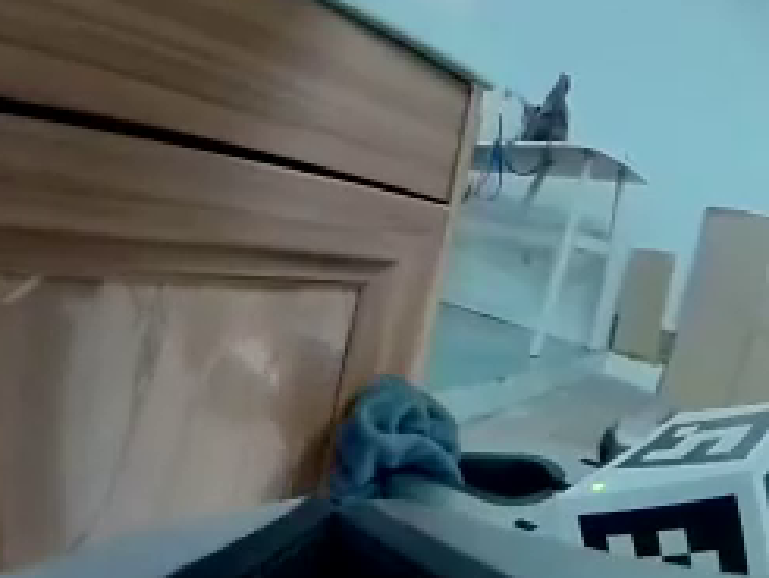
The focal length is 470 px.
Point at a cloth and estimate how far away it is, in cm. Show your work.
Pixel: (397, 425)
Edge pixels: (395, 378), (395, 472)
Span in the image = 472 - 378 = 94 px
Actual span ~ 4.9 cm
Depth = focal length * actual span / span in the image = 470 * 4.9 / 94 = 24.5 cm
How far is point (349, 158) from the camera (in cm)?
22.0
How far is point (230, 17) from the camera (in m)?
0.167
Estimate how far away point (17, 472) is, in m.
0.155
